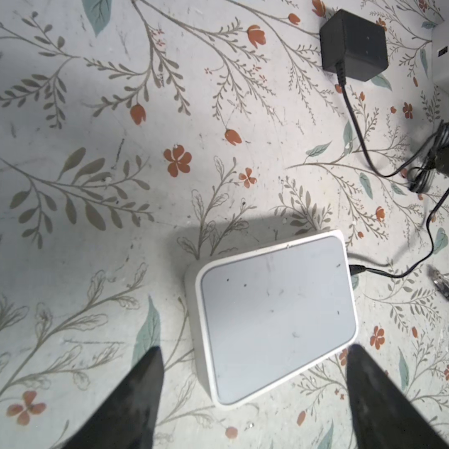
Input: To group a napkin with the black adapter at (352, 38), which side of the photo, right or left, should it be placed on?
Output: right
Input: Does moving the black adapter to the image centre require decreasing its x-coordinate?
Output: yes
